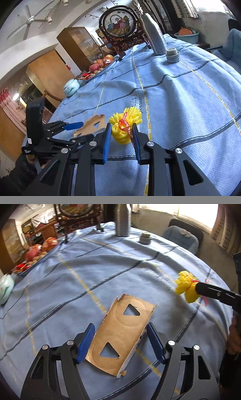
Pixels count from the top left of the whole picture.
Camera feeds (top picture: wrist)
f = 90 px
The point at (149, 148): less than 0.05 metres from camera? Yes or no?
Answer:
No.
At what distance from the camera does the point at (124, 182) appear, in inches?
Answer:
Roughly 3.7 inches.
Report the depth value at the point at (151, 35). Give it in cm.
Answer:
Roughly 31.2 centimetres.
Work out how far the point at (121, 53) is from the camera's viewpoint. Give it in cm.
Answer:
Roughly 59.4 centimetres.
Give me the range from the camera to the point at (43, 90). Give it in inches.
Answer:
Roughly 67.1 inches.
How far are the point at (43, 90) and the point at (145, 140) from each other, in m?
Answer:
Roughly 2.458 metres.
